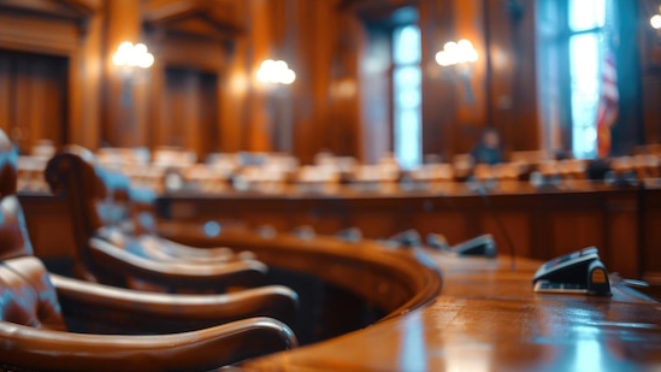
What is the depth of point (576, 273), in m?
1.290
